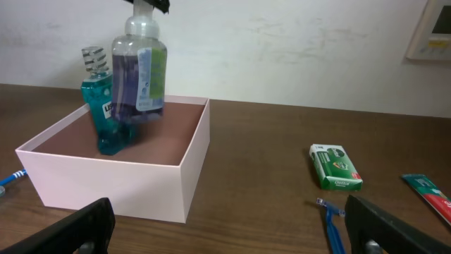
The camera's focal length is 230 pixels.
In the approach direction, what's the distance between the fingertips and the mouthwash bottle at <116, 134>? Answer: I'd say 27.1 centimeters.
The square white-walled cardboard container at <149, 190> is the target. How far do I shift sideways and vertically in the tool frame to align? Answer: Go 8.5 centimeters to the left and 10.3 centimeters down.
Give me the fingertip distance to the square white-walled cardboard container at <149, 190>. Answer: 18.8 centimeters, roughly.
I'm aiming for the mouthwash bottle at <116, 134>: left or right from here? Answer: Pretty sure it's left.
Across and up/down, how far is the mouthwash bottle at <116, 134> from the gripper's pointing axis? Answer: Aligning the claw with the mouthwash bottle at <116, 134> in the end effector's frame takes 18.2 centimeters to the left and 10.1 centimeters down.
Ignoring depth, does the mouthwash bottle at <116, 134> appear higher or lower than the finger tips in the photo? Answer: The mouthwash bottle at <116, 134> is higher in the photo.
